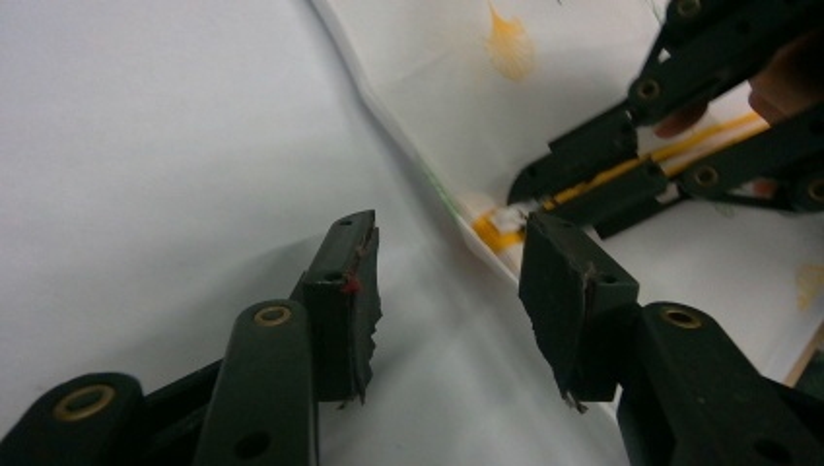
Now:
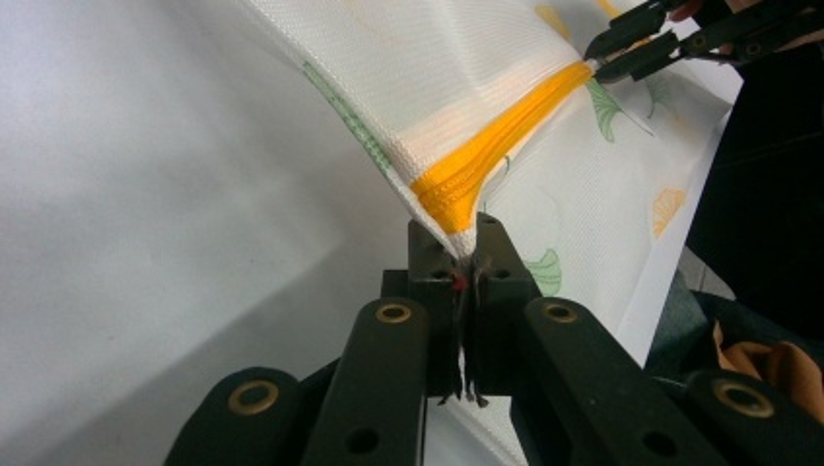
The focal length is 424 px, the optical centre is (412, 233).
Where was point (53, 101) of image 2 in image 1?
[308, 121]
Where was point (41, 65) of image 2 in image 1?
[304, 98]
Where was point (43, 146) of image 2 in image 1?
[300, 149]
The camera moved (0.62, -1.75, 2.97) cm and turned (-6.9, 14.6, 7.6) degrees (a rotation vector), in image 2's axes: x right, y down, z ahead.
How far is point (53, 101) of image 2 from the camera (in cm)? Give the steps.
In image 1: (308, 121)
Lens distortion: small
Without the rotation = (308, 121) rotated by (6.9, -14.6, -7.6) degrees = (155, 73)
Disparity in x = 155 - 53 = 102 px
Pixels from centre = 155 - 412 = -257 px
Depth = (focal length × move right - pixels from centre × move ahead) / disparity = (424 × 0.62 - (-257) × 2.97) / 102 = (262.88 - (-763.29)) / 102 = 1026.17 / 102 = 10.1 cm
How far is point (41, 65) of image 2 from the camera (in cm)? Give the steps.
In image 1: (304, 98)
Lens distortion: small
Without the rotation = (304, 98) rotated by (6.9, -14.6, -7.6) degrees = (145, 46)
Disparity in x = 145 - 41 = 104 px
Pixels from centre = 145 - 412 = -267 px
Depth = (focal length × move right - pixels from centre × move ahead) / disparity = (424 × 0.62 - (-267) × 2.97) / 104 = (262.88 - (-792.99)) / 104 = 1055.87 / 104 = 10.2 cm
